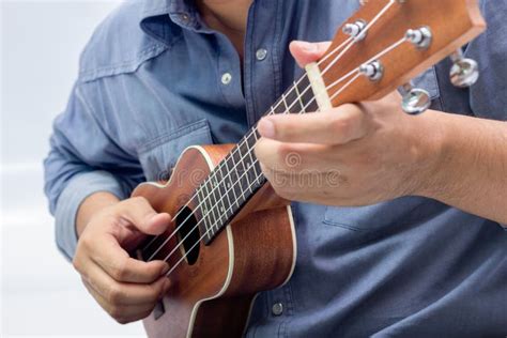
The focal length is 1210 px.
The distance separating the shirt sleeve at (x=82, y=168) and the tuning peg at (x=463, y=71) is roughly three feet.
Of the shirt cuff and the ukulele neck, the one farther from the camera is the shirt cuff.
